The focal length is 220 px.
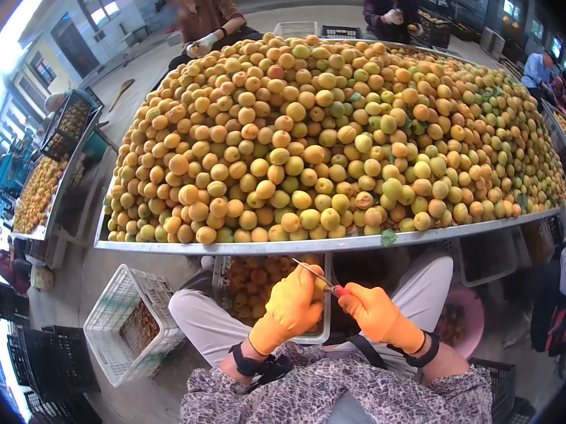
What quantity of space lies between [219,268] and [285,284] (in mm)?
391

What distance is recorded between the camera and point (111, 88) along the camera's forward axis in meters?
1.889

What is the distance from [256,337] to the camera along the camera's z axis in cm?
29.3

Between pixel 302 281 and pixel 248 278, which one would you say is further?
pixel 248 278

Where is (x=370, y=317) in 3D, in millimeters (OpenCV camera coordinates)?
(122, 146, 258)

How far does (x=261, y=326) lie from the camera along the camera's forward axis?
0.303 metres

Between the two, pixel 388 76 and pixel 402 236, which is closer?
pixel 402 236

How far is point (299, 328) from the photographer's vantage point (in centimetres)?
28.7

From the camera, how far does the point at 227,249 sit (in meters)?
0.467

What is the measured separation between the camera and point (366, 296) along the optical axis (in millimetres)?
278

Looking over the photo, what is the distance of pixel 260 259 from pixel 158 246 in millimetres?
340

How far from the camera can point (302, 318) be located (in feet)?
0.940

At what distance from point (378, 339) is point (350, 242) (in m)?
0.223

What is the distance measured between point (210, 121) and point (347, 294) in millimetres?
533

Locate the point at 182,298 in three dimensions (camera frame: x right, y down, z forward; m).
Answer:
(-0.245, 0.211, 0.459)

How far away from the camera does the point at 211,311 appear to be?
17.96 inches

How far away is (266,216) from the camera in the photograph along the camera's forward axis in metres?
0.510

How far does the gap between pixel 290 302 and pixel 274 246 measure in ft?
0.581

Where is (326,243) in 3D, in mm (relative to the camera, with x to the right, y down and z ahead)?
(90, 65, 440)

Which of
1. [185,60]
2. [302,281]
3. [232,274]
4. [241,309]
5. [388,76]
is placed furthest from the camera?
[185,60]

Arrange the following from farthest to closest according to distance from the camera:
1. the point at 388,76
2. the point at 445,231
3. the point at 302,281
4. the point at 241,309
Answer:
1. the point at 241,309
2. the point at 388,76
3. the point at 445,231
4. the point at 302,281

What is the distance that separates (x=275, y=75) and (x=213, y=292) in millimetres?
643

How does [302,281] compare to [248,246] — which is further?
[248,246]
